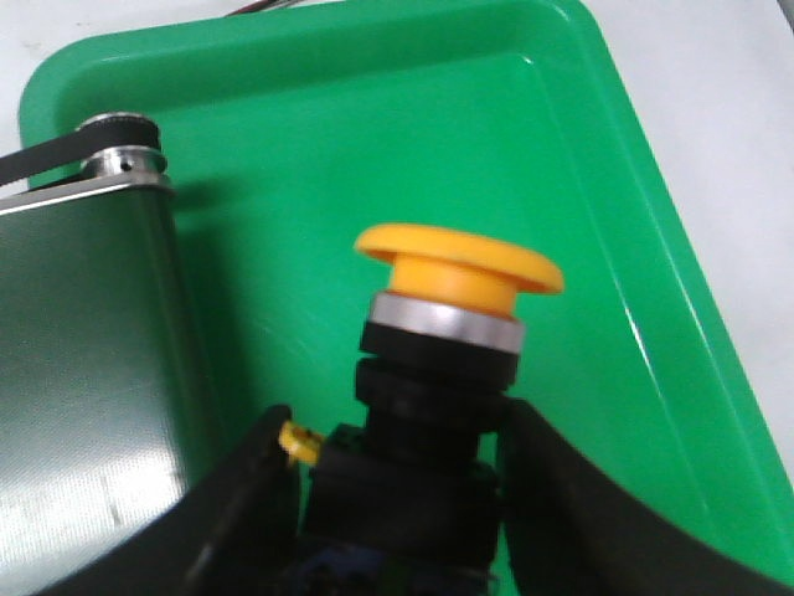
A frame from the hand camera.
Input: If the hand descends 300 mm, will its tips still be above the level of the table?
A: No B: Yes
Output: A
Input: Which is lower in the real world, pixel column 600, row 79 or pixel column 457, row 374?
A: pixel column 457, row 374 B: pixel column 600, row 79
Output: B
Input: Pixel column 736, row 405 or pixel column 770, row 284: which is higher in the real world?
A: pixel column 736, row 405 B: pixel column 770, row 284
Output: A
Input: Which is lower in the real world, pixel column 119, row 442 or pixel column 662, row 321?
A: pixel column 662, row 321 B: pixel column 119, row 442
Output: A
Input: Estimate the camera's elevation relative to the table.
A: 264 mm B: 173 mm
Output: A
